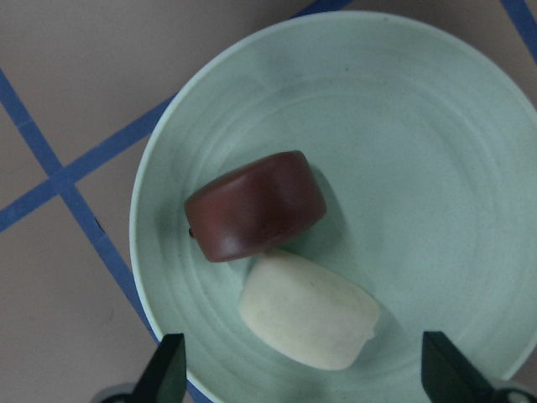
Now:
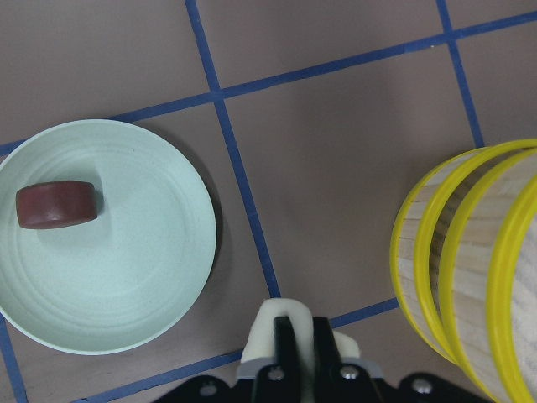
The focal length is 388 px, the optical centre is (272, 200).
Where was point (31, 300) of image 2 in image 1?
[253, 370]
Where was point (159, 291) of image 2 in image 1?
[456, 305]
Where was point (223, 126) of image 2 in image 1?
out of view
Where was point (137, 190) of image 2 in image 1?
[369, 141]
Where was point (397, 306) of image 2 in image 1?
out of view
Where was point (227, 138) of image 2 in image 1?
out of view
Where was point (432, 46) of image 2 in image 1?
out of view
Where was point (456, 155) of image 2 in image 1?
out of view
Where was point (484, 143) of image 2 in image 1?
out of view
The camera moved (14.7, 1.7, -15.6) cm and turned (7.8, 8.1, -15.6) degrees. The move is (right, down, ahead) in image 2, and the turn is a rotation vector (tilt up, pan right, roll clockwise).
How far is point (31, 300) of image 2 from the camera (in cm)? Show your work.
Match in image 1: (253, 370)
Lens distortion: small
With the camera's turn undone = (253, 370) rotated by (-7.8, -8.1, 15.6) degrees = (137, 422)
Parallax in y = 422 - 300 = 122 px
Pixels from centre = 422 - 200 = 222 px
Depth = (focal length · move down - pixels from centre · move ahead) / parallax = (388 · 1.7 - 222 · (-15.6)) / 122 = (659.6 - (-3463.2)) / 122 = 4122.8 / 122 = 33.8 cm
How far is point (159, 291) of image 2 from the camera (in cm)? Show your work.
Match in image 1: (456, 305)
Lens distortion: small
With the camera's turn undone = (456, 305) rotated by (-7.8, -8.1, 15.6) degrees = (360, 396)
Parallax in x = 360 - 159 = 201 px
Pixels from centre = 360 - 272 = 88 px
Depth = (focal length · move right - pixels from centre · move ahead) / parallax = (388 · 14.7 - 88 · (-15.6)) / 201 = (5703.6 - (-1372.8)) / 201 = 7076.4 / 201 = 35.2 cm
